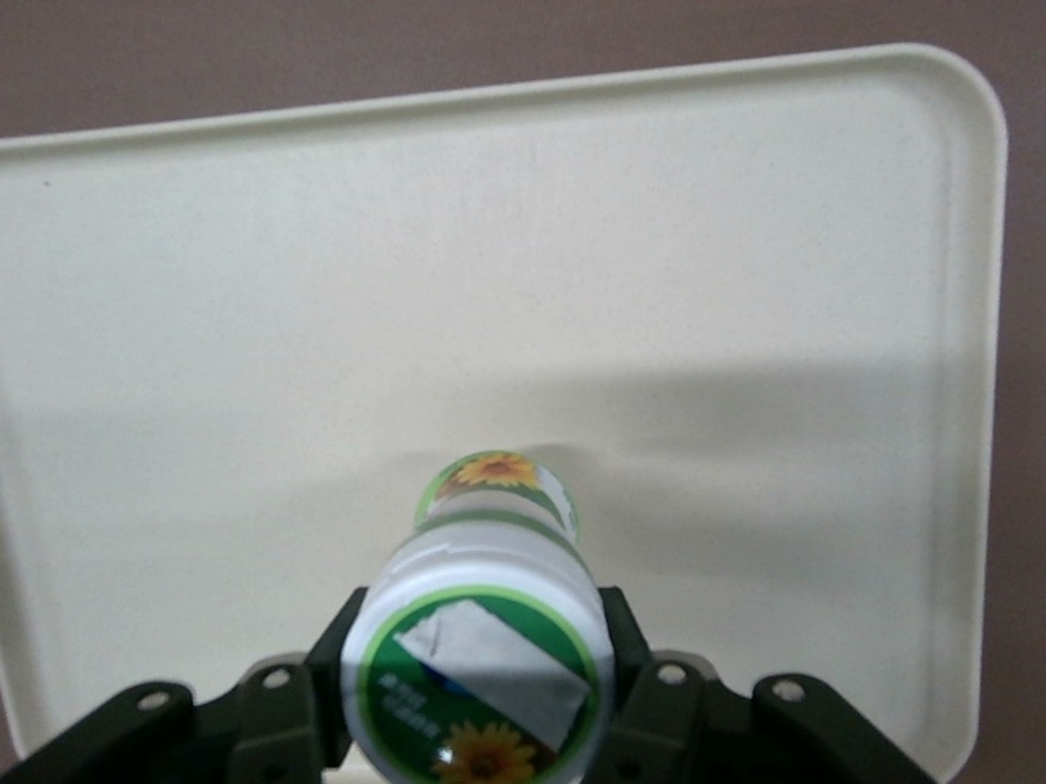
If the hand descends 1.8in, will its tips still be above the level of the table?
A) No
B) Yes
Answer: B
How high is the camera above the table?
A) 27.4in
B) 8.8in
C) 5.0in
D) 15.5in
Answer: B
